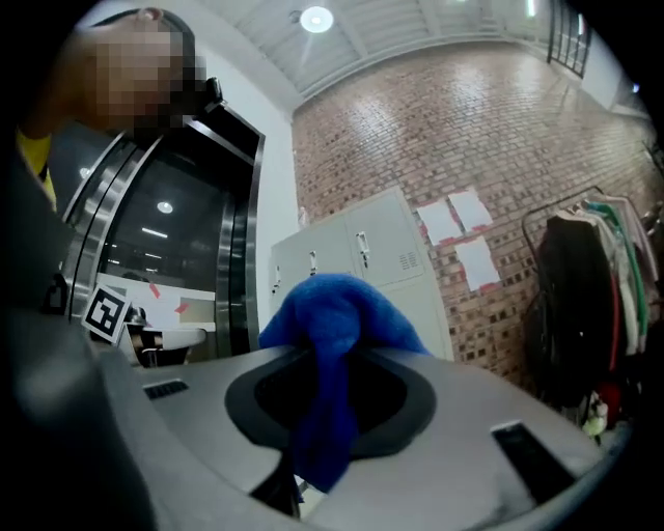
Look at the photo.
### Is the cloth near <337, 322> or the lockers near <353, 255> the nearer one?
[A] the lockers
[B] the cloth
[B]

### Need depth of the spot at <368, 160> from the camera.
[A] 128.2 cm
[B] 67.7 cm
[A]

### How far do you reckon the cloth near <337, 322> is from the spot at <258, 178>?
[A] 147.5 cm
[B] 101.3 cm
[A]

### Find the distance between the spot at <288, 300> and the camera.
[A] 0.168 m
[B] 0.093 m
[B]

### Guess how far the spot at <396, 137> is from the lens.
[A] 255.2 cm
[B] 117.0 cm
[B]

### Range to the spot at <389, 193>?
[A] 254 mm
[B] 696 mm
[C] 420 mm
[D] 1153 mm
[B]

